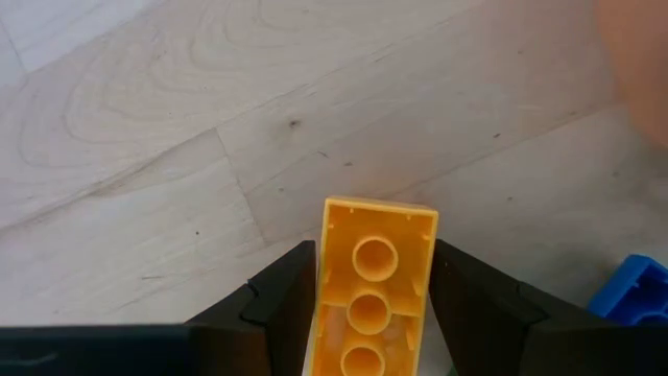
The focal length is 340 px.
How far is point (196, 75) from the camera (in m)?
0.116
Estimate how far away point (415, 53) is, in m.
0.109
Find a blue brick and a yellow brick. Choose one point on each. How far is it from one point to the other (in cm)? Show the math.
Blue brick: at (637, 292), depth ≈ 9.1 cm
Yellow brick: at (371, 282), depth ≈ 9.3 cm
Gap in the image plane ≈ 7.3 cm
Depth gap = 9.3 - 9.1 = 0.2 cm
Total distance = sqrt(gap in the image plane^2 + depth gap^2) = sqrt(7.3^2 + 0.2^2) = 7.3 cm
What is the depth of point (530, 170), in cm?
10.8
